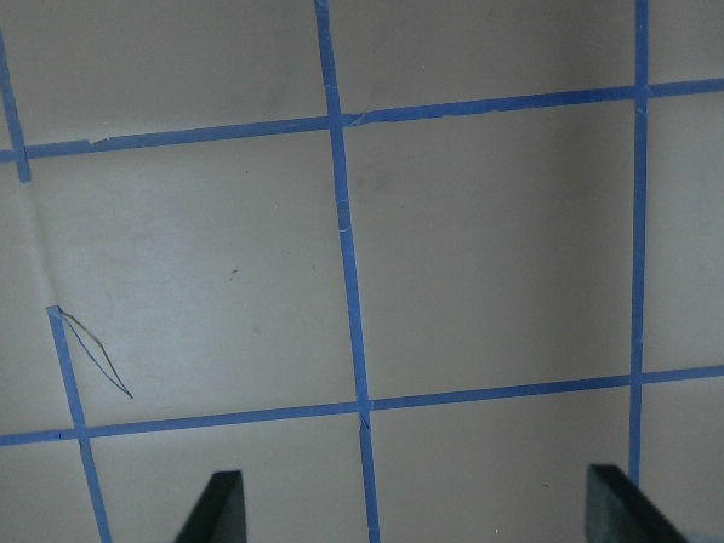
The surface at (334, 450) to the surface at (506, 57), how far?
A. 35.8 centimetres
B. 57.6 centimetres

A.

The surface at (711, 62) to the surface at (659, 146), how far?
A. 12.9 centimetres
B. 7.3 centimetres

B.

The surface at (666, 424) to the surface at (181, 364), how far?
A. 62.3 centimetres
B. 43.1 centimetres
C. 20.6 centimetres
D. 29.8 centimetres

B.

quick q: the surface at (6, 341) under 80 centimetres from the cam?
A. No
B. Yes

B.

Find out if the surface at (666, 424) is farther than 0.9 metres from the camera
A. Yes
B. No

B.

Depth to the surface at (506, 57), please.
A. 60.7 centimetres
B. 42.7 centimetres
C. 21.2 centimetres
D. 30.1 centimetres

B.

